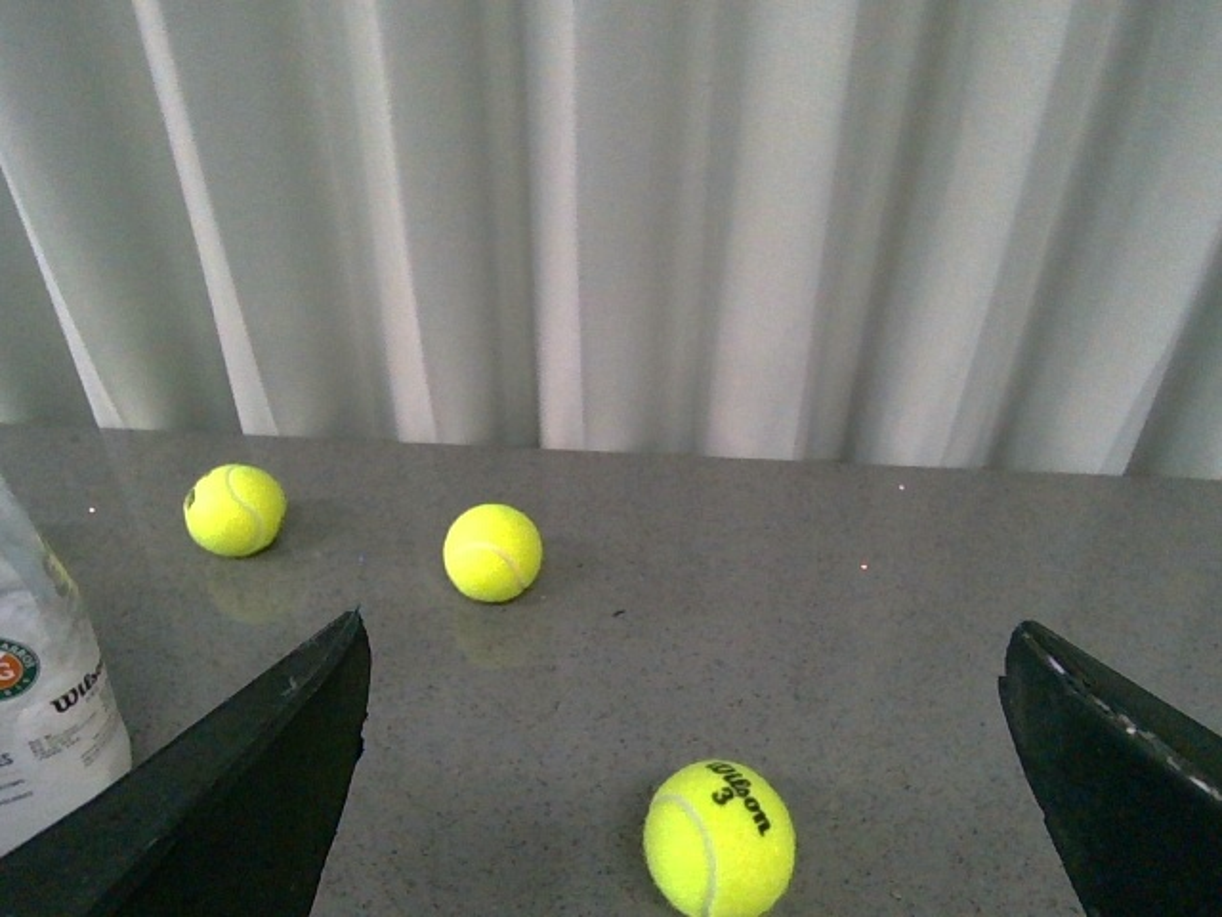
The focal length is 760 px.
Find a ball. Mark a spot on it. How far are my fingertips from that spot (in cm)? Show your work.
Where the fingertips would meet: at (671, 638), depth ≈ 10.0 cm
Ball: at (718, 830), depth ≈ 31.7 cm
Ahead = object depth - fingertip depth = 31.7 - 10.0 = 21.7 cm
Right of the fingertips ≈ 3.7 cm
Down from the fingertips ≈ 12.9 cm
Distance = √(ahead² + right² + down²) = √(21.7² + 3.7² + 12.9²) = 25.5 cm
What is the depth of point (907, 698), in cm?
46.1
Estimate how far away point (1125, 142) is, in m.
0.587
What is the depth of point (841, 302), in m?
0.663
